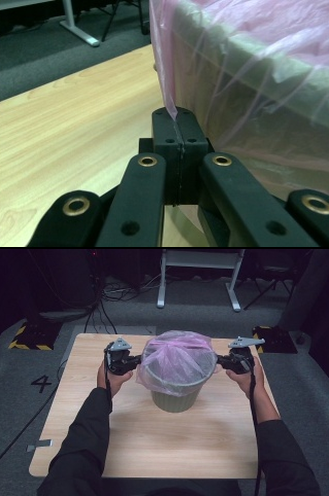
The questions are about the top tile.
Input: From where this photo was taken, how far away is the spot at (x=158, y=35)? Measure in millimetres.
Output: 127 millimetres
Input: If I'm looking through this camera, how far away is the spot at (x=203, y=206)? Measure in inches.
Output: 3.2 inches
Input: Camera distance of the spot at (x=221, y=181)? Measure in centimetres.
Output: 6.6 centimetres
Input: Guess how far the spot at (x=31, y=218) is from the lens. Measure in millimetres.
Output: 204 millimetres
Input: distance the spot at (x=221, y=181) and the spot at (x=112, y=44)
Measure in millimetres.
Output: 1845 millimetres
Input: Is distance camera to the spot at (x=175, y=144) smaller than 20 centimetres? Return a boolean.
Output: True
